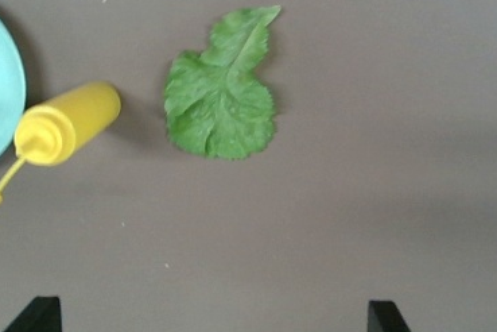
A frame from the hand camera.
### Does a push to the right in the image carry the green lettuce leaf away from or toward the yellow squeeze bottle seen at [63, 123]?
away from

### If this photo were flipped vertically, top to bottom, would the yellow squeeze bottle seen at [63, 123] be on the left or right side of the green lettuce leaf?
left

